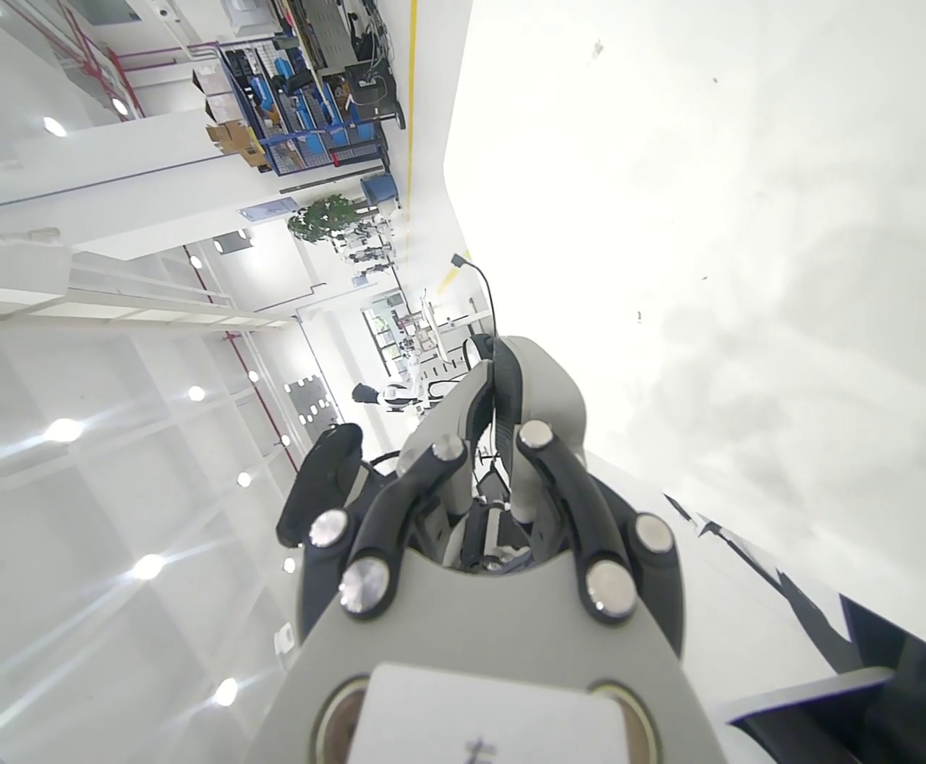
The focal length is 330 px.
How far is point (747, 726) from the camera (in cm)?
39.5
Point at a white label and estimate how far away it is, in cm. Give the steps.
Location: (419, 715)
Endpoints: (361, 713), (621, 713)
Span in the image = 621 - 361 = 260 px
True span ≈ 3.6 cm
Depth = focal length × true span / span in the image = 330 × 3.6 / 260 = 4.6 cm
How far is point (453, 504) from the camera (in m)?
0.086
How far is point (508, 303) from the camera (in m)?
0.606
